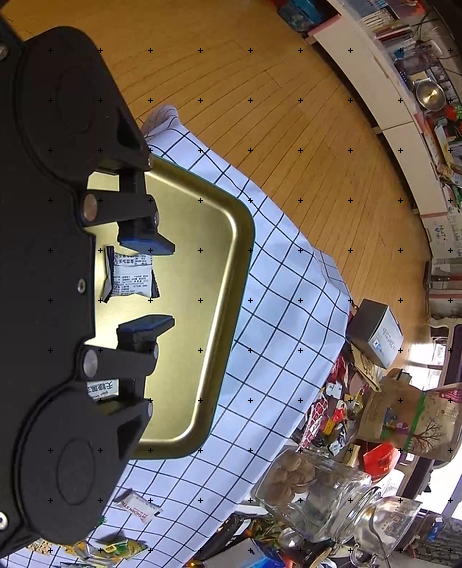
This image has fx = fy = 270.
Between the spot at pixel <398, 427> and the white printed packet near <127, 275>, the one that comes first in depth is the white printed packet near <127, 275>.
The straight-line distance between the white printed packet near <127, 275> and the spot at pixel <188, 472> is 26 centimeters.
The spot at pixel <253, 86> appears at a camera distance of 74 centimeters.
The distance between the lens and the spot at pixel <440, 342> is 195 centimeters.
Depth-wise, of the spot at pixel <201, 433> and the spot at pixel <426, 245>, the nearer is the spot at pixel <201, 433>.
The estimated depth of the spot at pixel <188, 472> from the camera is 28 centimeters.
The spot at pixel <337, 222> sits 98 centimeters from the camera.
